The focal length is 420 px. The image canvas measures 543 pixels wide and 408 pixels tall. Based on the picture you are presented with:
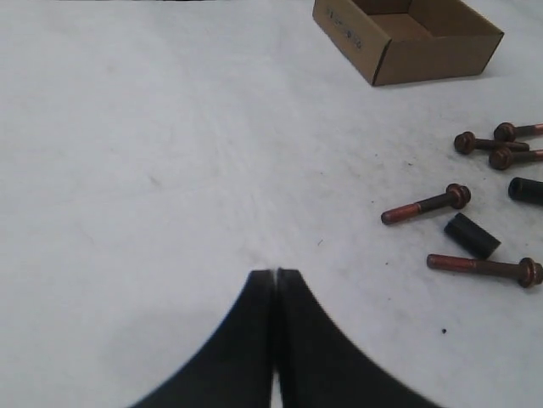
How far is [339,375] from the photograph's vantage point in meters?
0.07

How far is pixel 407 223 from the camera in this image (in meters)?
0.30

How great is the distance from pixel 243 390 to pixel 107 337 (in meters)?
0.18

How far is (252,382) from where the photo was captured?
0.07m

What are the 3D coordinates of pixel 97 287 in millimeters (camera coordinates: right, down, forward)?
(-96, 56, 233)

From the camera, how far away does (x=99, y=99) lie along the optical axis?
34.6cm

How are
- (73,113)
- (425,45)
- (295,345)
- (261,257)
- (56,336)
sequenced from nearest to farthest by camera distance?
(295,345) → (56,336) → (261,257) → (73,113) → (425,45)

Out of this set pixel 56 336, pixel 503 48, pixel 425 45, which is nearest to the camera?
pixel 56 336

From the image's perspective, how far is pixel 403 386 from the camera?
67mm

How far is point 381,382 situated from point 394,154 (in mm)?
303

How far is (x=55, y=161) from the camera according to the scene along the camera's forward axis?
0.29 m

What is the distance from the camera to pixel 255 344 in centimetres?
8.0

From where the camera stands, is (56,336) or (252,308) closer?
(252,308)

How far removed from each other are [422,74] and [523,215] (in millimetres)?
180

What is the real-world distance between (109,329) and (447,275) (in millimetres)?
206

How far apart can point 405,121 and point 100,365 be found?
0.31 metres

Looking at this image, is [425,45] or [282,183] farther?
[425,45]

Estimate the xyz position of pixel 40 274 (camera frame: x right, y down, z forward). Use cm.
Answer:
(-12.8, 4.9, 23.4)

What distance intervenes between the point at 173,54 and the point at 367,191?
0.23 metres

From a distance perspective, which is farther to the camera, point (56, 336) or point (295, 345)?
point (56, 336)

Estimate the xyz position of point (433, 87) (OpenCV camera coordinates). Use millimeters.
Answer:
(167, -101, 437)

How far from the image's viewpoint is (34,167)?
0.29m

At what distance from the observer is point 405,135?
0.37m
